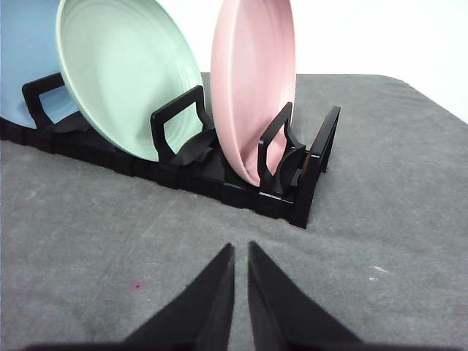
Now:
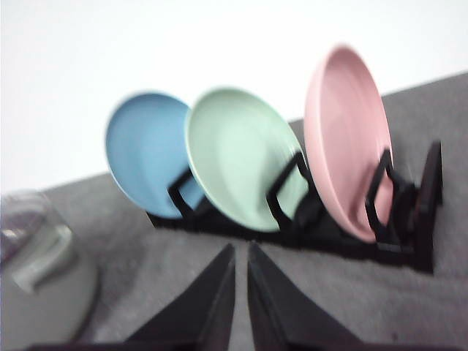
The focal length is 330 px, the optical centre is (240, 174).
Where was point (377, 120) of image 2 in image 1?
[287, 74]
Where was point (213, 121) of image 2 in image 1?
[105, 13]
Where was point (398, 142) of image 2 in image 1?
[297, 113]
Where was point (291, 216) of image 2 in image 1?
[175, 151]
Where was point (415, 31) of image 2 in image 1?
[335, 19]
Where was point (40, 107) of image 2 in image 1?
out of view
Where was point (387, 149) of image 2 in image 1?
[290, 103]
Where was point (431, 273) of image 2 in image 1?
[304, 228]
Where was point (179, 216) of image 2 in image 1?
[32, 126]
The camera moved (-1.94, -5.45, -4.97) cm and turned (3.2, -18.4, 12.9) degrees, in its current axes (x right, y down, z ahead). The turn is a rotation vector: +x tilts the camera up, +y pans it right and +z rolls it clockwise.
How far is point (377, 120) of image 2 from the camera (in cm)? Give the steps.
In image 1: (287, 74)
Lens distortion: small
Corrected for the turn = (287, 74) rotated by (-3.2, 18.4, -12.9) degrees = (377, 65)
Shift in y = 65 − 120 = -55 px
Pixels from centre = 65 − 174 = -109 px
Depth = (focal length × move down − pixels from centre × move ahead) / shift = (330 × (-5.45) − (-109) × (-4.97)) / (-55) = (-1798.5 − 541.73) / (-55) = -2340.23 / (-55) = 42.5 cm
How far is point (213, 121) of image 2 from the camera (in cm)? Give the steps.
In image 1: (105, 13)
Lens distortion: small
Corrected for the turn = (105, 13) rotated by (-3.2, 18.4, -12.9) degrees = (192, 67)
Shift in y = 67 − 121 = -54 px
Pixels from centre = 67 − 174 = -107 px
Depth = (focal length × move down − pixels from centre × move ahead) / shift = (330 × (-5.45) − (-107) × (-4.97)) / (-54) = (-1798.5 − 531.79) / (-54) = -2330.29 / (-54) = 43.2 cm
